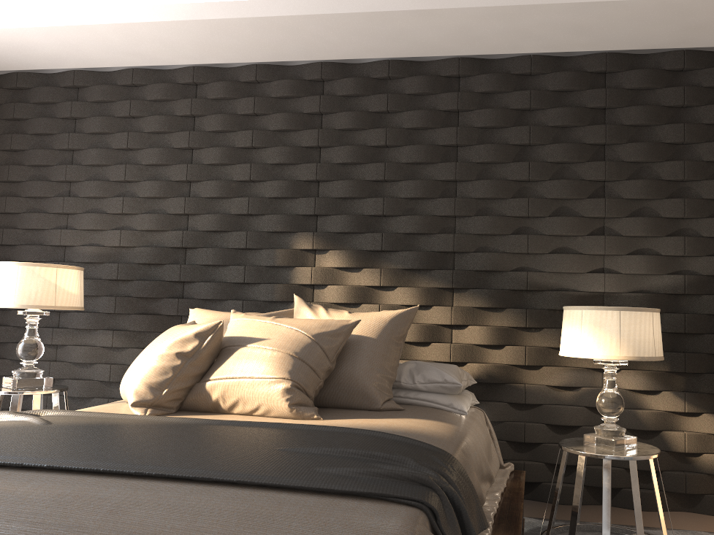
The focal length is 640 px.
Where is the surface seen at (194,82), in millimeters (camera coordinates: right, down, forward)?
(-967, -1113, 3982)

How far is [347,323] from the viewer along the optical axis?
2805 mm

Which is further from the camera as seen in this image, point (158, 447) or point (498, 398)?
point (498, 398)

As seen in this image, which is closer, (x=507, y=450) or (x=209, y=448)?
(x=209, y=448)

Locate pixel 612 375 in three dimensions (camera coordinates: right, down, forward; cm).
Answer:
(116, 49, 282)

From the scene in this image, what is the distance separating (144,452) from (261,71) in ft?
8.53

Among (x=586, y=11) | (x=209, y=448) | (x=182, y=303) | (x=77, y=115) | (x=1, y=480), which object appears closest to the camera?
(x=1, y=480)

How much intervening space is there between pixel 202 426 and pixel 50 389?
1.60 m

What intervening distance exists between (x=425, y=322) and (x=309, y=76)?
159cm

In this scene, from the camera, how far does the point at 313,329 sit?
2.74 meters

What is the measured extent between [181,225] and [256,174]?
1.83 ft

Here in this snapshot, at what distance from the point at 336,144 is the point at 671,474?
251cm

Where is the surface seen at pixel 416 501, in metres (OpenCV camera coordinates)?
(0.14, 0.57, 1.57)

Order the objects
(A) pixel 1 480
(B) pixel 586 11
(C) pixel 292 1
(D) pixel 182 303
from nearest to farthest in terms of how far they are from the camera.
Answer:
(A) pixel 1 480
(B) pixel 586 11
(C) pixel 292 1
(D) pixel 182 303

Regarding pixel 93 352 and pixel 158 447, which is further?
pixel 93 352

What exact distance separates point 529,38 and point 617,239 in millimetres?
1147

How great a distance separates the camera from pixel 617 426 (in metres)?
2.79

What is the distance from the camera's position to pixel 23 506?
1.61m

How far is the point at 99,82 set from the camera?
4.18m

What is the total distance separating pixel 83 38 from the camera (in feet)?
12.2

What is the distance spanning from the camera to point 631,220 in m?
3.23

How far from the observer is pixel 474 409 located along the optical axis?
3214mm

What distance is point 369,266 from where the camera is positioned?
3.61m
